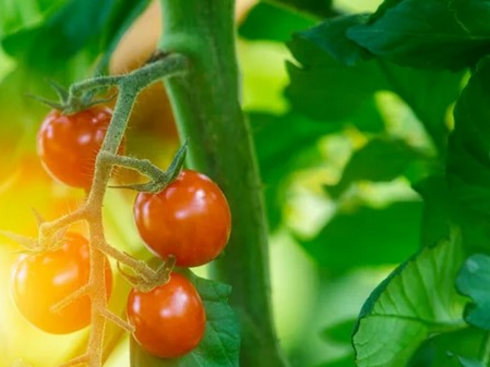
Side to side, the width of the tomato cluster is about 6.6 centimetres.
The z-distance from the camera to the tomato cluster is 39.6 centimetres.
For the cherry tomato at column 55, row 286, the width is 2.8 centimetres.
From the viewpoint of this photo, the cherry tomato at column 55, row 286 is 40.0 centimetres away.
